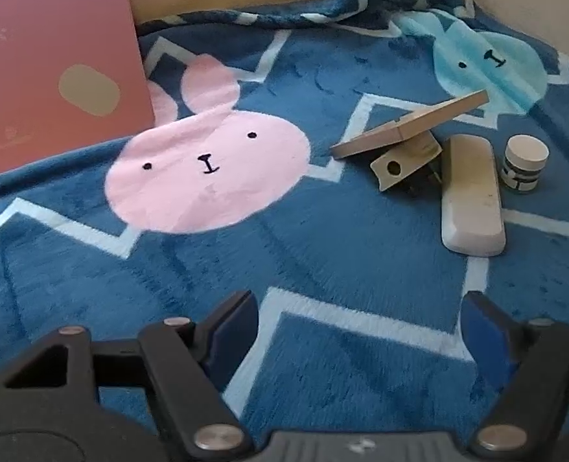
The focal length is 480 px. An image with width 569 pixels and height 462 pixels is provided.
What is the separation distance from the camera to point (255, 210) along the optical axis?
316 millimetres

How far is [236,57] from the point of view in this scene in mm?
445

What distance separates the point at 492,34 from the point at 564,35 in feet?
0.256

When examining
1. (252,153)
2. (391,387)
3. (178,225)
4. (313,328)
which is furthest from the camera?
(252,153)

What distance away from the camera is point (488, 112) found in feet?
1.269

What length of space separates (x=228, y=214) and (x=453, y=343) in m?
0.162

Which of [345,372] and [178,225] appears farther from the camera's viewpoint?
[178,225]

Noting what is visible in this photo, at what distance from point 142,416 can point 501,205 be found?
258mm

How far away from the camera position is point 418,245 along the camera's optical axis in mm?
288

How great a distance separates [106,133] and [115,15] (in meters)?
0.111

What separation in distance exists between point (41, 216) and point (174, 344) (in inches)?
10.61

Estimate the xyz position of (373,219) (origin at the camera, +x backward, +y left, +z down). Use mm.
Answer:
(-306, -57, -7)

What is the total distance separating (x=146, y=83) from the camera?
1.281 ft

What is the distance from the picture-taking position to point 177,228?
0.309 m

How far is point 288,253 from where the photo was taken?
0.952ft

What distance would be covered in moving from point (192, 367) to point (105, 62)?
1.204 ft

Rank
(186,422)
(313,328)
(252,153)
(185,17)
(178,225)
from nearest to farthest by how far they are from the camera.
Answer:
(186,422), (313,328), (178,225), (252,153), (185,17)

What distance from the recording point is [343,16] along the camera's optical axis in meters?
0.455

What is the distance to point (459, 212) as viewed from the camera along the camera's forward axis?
28.9 centimetres

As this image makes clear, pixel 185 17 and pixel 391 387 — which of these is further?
pixel 185 17

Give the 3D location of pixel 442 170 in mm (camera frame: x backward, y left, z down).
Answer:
(-326, -110, -42)

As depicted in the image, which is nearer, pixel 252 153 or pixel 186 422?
pixel 186 422

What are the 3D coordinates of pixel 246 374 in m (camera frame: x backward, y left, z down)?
(-0.236, 0.020, 0.072)
